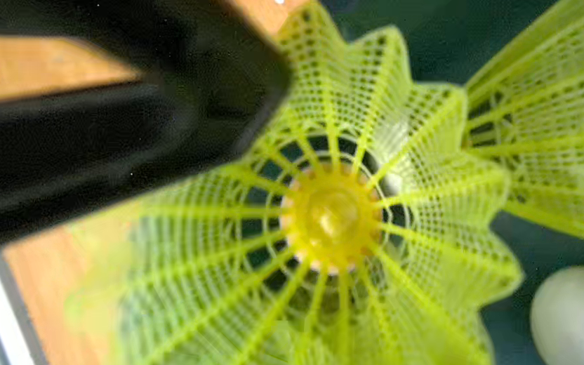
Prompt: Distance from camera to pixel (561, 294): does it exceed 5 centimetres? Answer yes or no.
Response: yes

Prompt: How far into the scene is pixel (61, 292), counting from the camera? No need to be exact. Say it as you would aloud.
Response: twenty-one centimetres

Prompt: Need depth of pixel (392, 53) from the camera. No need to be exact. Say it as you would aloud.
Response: nine centimetres

